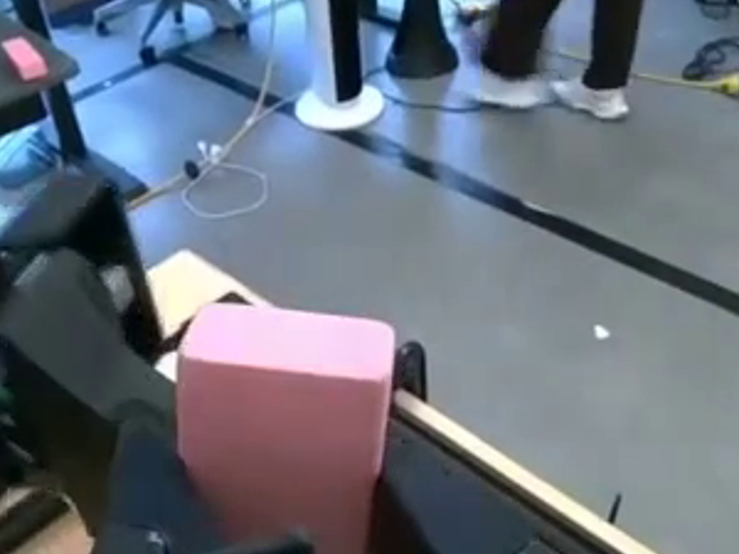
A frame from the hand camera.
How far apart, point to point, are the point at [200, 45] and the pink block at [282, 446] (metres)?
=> 3.30 meters
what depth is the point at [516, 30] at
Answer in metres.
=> Approximately 2.48 meters.
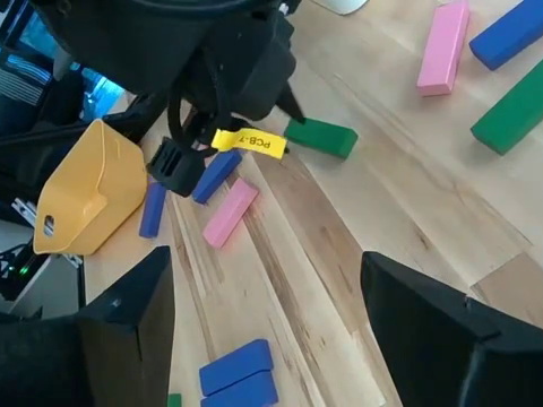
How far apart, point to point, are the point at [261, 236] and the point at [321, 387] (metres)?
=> 0.14 meters
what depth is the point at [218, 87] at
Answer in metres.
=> Approximately 0.21 meters.
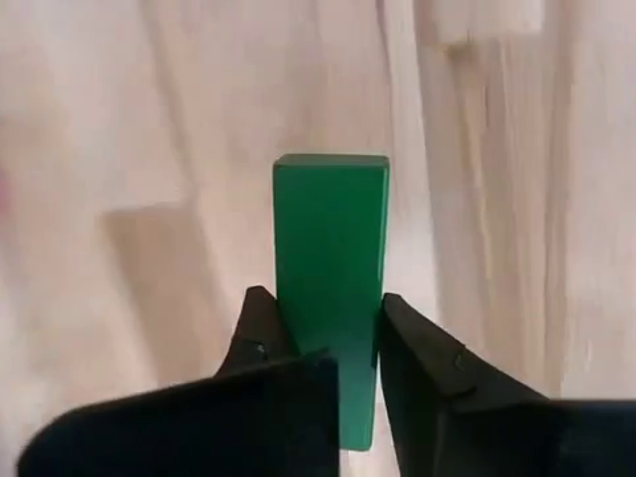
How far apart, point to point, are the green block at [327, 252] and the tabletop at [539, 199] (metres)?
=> 0.11 meters
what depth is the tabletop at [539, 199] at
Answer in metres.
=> Approximately 0.16 meters.
